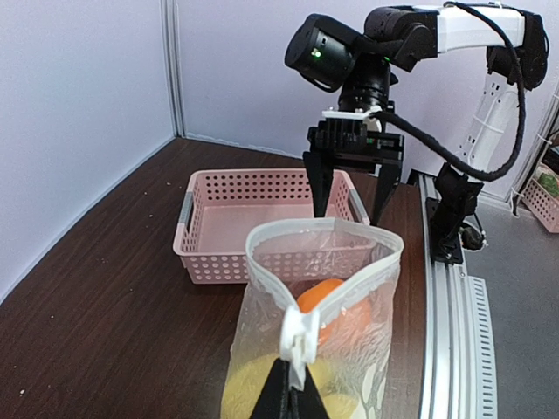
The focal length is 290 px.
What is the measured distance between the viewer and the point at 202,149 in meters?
0.770

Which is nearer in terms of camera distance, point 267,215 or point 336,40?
point 336,40

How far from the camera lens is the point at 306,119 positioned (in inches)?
28.88

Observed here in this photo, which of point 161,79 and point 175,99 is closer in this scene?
point 161,79

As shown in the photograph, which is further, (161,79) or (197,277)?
(161,79)

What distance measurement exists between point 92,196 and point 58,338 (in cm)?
35.7

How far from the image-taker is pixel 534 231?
586 mm

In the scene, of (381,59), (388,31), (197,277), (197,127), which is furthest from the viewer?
(197,127)

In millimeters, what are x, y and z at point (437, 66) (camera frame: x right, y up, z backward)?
(350, 353, -562)

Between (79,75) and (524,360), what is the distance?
989 mm

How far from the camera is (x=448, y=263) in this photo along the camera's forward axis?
498 millimetres

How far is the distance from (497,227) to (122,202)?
879mm

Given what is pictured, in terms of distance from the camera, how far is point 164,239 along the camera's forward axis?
1.675ft

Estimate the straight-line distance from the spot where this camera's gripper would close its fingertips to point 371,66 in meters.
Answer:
0.309

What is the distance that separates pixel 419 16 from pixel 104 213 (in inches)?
25.77

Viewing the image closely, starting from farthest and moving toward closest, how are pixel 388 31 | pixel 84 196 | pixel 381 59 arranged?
pixel 84 196
pixel 381 59
pixel 388 31

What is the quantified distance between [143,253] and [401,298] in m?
0.451

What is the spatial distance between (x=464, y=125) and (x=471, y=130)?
0.248 meters

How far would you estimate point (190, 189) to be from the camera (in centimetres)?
48.9

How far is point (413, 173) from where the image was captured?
29.70 inches

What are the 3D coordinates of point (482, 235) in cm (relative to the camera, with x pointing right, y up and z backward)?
(43.7, -3.8, -55.6)

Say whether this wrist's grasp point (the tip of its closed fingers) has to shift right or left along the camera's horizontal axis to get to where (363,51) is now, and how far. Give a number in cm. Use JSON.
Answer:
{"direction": "right", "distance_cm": 8.1}

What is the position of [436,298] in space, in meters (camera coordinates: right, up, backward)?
(0.254, -0.136, -0.443)

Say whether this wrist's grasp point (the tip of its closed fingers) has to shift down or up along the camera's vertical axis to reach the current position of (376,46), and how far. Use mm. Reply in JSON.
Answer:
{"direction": "up", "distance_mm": 234}

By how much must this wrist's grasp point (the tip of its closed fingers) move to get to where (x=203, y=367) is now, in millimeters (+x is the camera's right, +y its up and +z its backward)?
(-110, -144, -249)

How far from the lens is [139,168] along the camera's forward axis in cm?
69.1

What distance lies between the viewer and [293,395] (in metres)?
0.070
